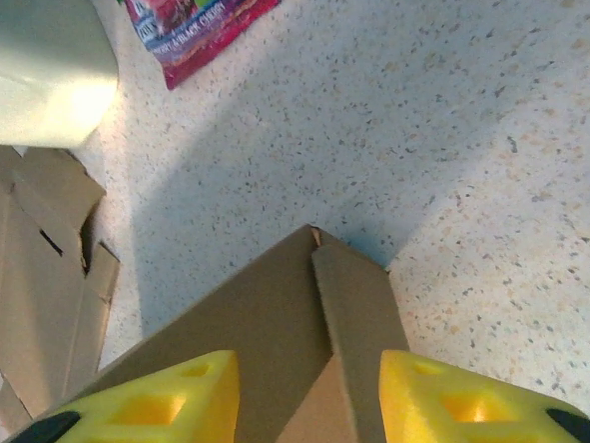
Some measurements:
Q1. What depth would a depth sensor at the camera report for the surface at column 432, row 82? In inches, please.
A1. I'd say 7 inches.

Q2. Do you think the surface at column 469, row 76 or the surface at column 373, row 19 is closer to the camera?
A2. Closer: the surface at column 469, row 76

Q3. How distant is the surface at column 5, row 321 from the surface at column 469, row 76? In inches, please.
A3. roughly 26 inches

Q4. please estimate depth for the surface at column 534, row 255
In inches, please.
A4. About 6 inches from the camera.

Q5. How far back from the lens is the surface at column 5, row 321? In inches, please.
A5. Estimated at 22 inches.

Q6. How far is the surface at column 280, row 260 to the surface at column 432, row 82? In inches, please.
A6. Around 4 inches.

